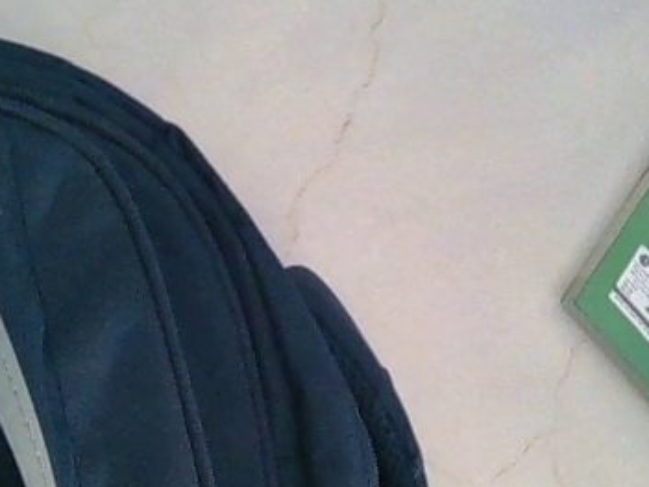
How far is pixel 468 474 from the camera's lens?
0.335 meters

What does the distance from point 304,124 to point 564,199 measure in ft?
0.508

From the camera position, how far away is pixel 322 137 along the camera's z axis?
344 millimetres

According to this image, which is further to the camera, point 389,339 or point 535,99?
point 535,99

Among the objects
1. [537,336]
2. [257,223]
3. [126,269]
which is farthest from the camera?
[537,336]

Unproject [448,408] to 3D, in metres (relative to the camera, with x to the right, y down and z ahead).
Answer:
(0.058, 0.077, 0.339)

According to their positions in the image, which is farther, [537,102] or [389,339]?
[537,102]

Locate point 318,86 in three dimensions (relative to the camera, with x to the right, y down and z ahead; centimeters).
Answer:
(-0.3, -7.3, 35.0)

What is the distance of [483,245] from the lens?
0.371m

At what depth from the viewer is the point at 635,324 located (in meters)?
0.384

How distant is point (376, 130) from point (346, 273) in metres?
0.074

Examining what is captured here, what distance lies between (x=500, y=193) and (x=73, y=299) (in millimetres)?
256

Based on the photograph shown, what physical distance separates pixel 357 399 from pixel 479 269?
141 millimetres

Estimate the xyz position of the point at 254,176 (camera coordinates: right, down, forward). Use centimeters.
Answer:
(-3.1, -2.9, 32.4)

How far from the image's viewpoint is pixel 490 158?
38.6 centimetres

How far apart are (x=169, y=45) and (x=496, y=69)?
17.9 cm

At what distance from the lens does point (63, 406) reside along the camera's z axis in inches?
6.98

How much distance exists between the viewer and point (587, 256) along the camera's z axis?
400 millimetres

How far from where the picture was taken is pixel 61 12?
0.303 metres

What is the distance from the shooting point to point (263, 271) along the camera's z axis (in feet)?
0.778

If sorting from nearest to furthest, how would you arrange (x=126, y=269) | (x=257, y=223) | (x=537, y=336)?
1. (x=126, y=269)
2. (x=257, y=223)
3. (x=537, y=336)

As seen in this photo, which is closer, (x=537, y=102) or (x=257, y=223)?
(x=257, y=223)

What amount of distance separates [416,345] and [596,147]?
0.170m
